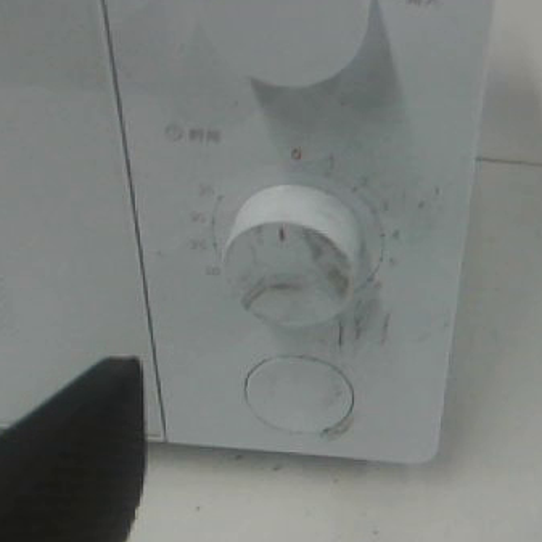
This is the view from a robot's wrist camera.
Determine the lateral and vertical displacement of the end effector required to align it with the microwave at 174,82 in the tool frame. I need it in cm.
left 5.0 / up 2.8
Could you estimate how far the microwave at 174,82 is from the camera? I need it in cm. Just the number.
20.3
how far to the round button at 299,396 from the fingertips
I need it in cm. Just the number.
14.7
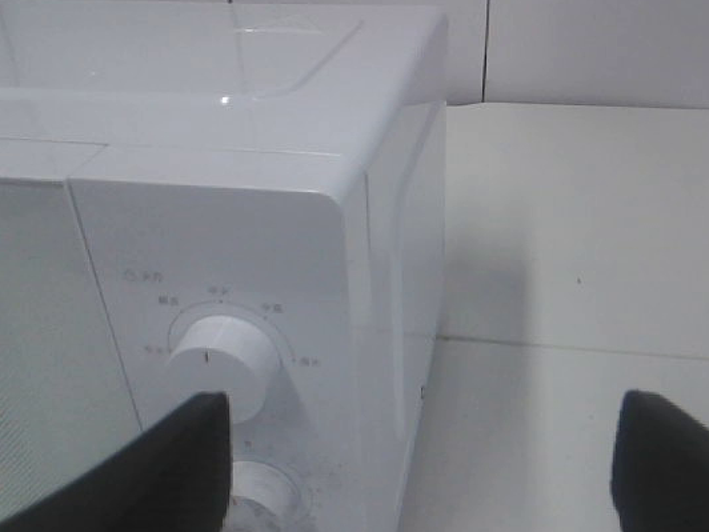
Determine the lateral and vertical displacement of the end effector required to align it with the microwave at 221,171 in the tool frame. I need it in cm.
left 6.6 / up 2.2
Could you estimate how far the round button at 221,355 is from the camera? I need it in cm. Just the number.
23.0
